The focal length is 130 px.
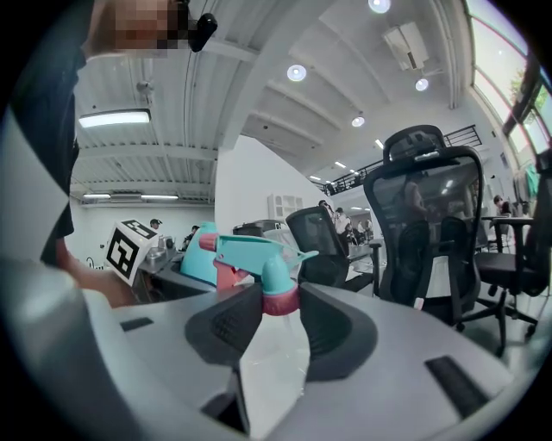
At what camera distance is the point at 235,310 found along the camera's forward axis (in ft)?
0.223

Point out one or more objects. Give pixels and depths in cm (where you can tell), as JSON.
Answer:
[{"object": "bottle", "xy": [191, 252]}, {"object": "pink collar", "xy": [280, 301], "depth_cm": 9.7}]

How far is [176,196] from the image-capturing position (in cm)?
338.6

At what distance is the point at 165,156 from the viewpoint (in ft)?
6.015

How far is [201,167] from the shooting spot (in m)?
2.678

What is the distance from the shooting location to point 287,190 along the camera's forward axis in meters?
3.342

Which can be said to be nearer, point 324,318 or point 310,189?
point 324,318

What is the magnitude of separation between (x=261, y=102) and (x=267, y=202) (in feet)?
9.878

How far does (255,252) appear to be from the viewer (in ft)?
0.367

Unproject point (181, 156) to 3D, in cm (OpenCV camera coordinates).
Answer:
(-181.7, -115.9, 192.2)

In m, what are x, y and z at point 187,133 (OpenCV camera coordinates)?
(-1.550, -1.427, 1.674)

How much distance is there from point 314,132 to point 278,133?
1.417m

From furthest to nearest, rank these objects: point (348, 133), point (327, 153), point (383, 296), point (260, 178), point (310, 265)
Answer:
point (327, 153) > point (348, 133) > point (260, 178) > point (310, 265) > point (383, 296)

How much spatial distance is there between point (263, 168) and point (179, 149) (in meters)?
1.830

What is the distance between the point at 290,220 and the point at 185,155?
237.1 centimetres

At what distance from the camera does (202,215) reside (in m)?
3.916

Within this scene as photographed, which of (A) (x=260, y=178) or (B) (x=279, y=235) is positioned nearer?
(B) (x=279, y=235)

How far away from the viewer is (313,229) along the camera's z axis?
857 millimetres
